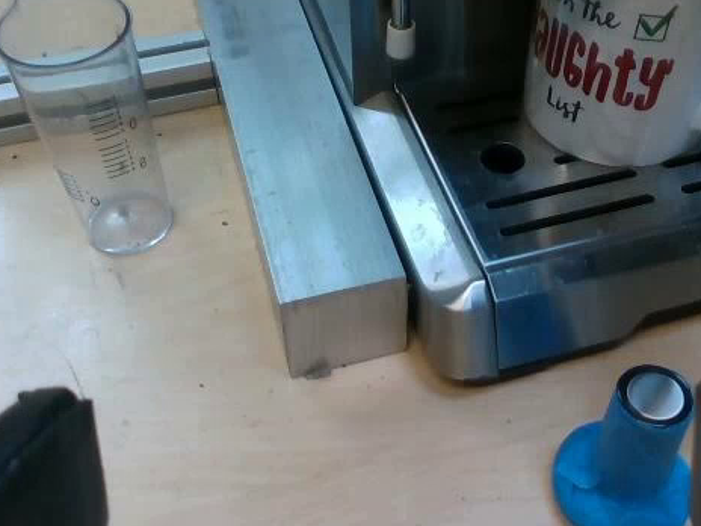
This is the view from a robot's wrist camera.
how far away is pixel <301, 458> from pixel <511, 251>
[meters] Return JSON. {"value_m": 0.115}
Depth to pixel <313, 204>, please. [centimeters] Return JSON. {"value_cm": 37.8}
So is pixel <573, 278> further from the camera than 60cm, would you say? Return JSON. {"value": false}
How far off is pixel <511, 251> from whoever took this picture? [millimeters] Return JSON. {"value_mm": 349}
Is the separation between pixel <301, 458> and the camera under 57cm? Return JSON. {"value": true}
